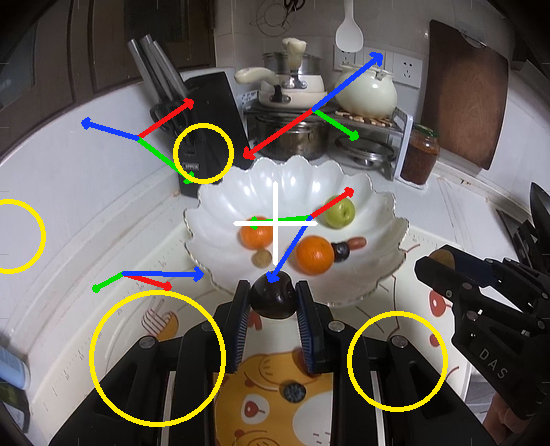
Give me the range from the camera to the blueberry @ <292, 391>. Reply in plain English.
The distance between the lens and the blueberry @ <292, 391> is 15.3 cm.
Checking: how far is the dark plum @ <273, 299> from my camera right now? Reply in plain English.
The depth of the dark plum @ <273, 299> is 10.7 cm.
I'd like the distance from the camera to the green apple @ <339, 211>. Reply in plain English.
The depth of the green apple @ <339, 211> is 28.8 cm.
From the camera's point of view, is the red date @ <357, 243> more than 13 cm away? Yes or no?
Yes.
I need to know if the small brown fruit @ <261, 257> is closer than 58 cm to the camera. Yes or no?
Yes.
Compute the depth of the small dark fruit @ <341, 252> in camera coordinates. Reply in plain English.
Seen from the camera, the small dark fruit @ <341, 252> lies at a depth of 25.5 cm.
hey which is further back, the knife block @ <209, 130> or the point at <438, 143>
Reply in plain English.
Between the knife block @ <209, 130> and the point at <438, 143>, the one lying at greater depth is the point at <438, 143>.
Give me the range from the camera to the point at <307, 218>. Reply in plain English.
The distance between the lens and the point at <307, 218> is 33.6 cm.
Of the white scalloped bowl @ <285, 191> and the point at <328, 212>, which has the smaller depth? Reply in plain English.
Looking at the white scalloped bowl @ <285, 191> and the point at <328, 212>, the camera sits closer to the point at <328, 212>.
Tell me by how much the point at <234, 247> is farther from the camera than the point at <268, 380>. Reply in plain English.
Subtracting the depth of the point at <268, 380> from that of the point at <234, 247> gives 11.6 cm.
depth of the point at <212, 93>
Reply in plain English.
The depth of the point at <212, 93> is 28.4 cm.
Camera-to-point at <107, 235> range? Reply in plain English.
The image puts the point at <107, 235> at a depth of 29.6 cm.
